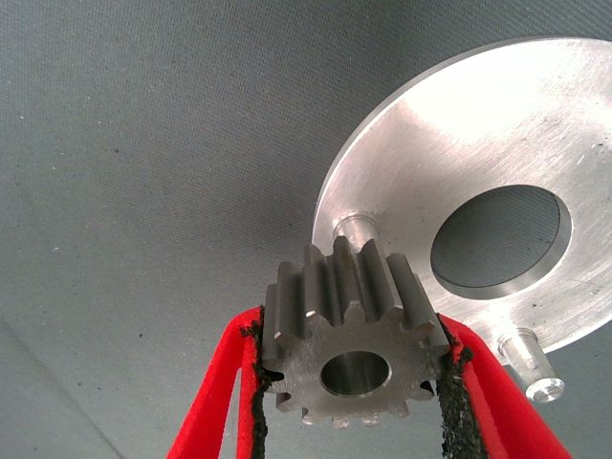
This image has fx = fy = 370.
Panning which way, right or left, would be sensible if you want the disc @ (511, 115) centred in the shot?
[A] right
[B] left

[A]

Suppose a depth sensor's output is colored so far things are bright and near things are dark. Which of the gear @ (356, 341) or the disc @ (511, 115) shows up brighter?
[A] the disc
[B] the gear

[A]

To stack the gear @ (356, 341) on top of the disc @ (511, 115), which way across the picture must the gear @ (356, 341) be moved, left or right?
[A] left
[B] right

[B]

